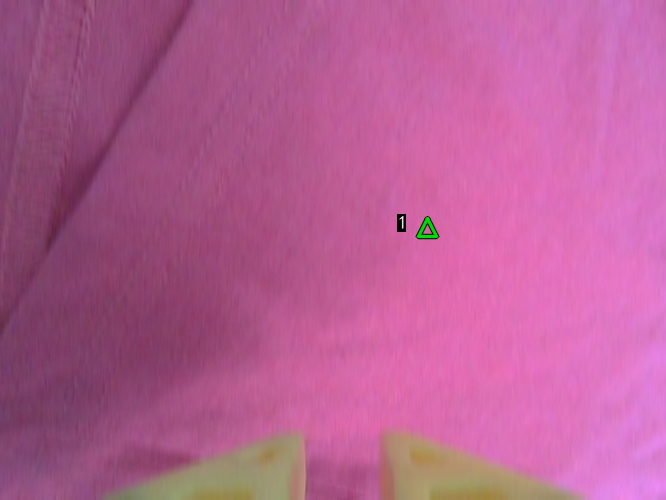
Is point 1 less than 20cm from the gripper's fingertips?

yes

